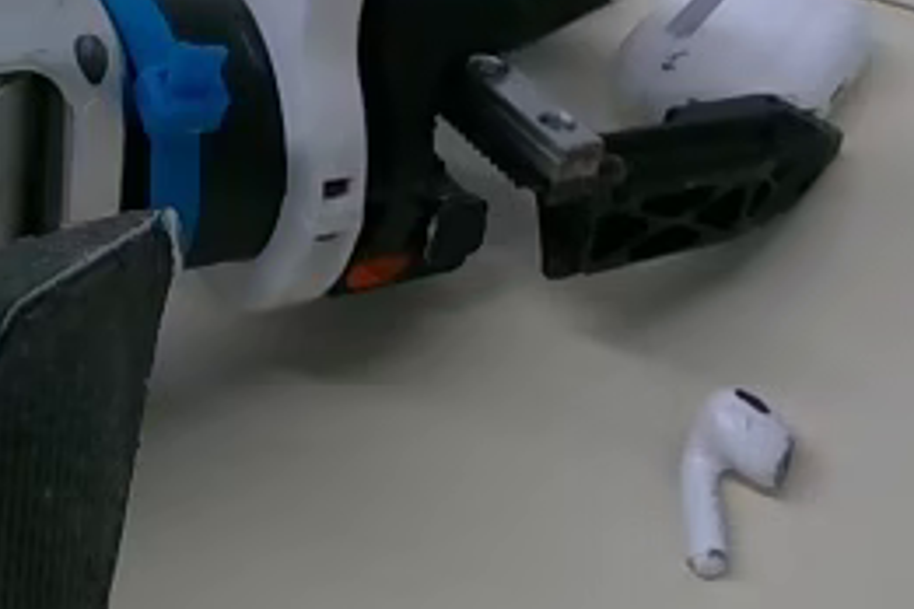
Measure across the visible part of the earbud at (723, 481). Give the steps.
True size ≈ 2.8 cm
Edges: (686, 557), (763, 404)
Size in pixels = √((763 - 686)² + (557 - 404)²) = 171 px
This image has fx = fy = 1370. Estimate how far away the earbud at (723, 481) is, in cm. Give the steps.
Depth = focal length · true size / size in pixels = 1370 · 2.8 / 171 = 22.4 cm
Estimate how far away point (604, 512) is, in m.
0.224
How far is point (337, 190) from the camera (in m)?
0.210
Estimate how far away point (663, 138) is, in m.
0.240
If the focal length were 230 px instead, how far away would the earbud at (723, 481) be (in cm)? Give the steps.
Depth = focal length · true size / size in pixels = 230 · 2.8 / 171 = 3.8 cm
